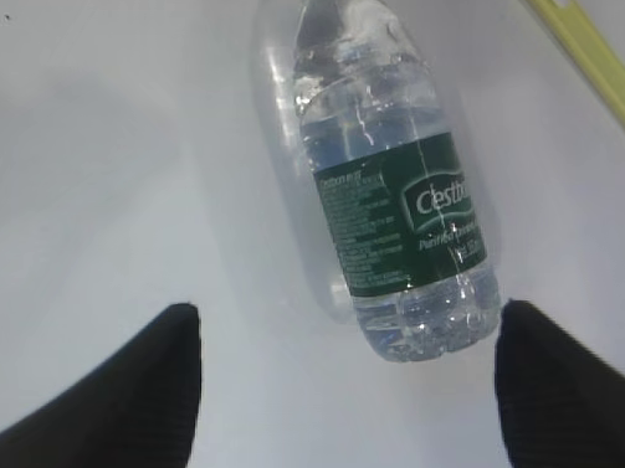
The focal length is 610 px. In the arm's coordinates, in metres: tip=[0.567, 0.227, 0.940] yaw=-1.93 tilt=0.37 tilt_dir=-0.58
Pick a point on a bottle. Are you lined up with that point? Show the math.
Bottle: pixel (384, 164)
Going straight down, the gripper lands at: (313, 249)
Offset right in the picture ≈ 0.024 m
Offset up in the picture ≈ 0.038 m
Picture right, in the arm's axes = (cos(yaw), sin(yaw)) = (cos(-1.93), sin(-1.93)) = (-0.352, -0.936)
Picture up, in the arm's axes = (-sin(yaw), cos(yaw)) = (0.936, -0.352)
Move = offset right · picture right + offset up · picture up = 0.024 · (-0.352, -0.936) + 0.038 · (0.936, -0.352) = (0.027, -0.036) m
New position = tip + move = (0.567, 0.227) + (0.027, -0.036) = (0.594, 0.191) m
Distance to move = √(0.027² + (-0.036)²) = 0.045 m
Lined up (within 0.02 m)? 0.045 ≥ 0.02, so no
